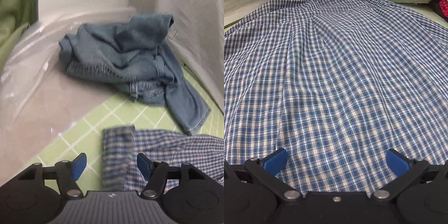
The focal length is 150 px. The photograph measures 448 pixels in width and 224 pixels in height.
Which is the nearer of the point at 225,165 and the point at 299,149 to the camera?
the point at 225,165

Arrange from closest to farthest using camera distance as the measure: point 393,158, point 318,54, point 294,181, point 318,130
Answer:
point 393,158
point 294,181
point 318,130
point 318,54

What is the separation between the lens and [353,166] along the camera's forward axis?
0.467 ft

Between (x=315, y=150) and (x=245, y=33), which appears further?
(x=245, y=33)

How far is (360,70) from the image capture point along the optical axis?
0.664 ft

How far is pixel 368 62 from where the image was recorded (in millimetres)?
213

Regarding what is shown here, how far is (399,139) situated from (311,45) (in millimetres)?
198

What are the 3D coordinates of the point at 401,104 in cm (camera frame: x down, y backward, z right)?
(-1.0, -18.1, 8.3)

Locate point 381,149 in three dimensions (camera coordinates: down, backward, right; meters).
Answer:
(0.039, -0.153, 0.047)

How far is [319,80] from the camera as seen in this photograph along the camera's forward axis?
198 mm

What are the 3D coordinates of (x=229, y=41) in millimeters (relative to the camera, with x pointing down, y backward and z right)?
(-143, -229, -215)

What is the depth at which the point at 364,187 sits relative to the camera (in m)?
0.13

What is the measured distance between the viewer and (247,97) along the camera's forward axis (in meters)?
0.18

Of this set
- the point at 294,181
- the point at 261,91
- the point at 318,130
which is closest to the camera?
the point at 294,181

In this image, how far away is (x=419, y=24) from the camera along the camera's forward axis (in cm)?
24.5

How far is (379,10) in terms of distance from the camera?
1.045ft

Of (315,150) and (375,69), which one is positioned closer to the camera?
(315,150)

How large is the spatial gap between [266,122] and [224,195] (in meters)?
0.13

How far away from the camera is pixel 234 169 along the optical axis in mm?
72

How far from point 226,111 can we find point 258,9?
29.1 cm

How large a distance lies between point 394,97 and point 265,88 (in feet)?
0.56

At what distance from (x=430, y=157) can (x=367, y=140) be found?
7.9 cm

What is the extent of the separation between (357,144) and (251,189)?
0.12 metres
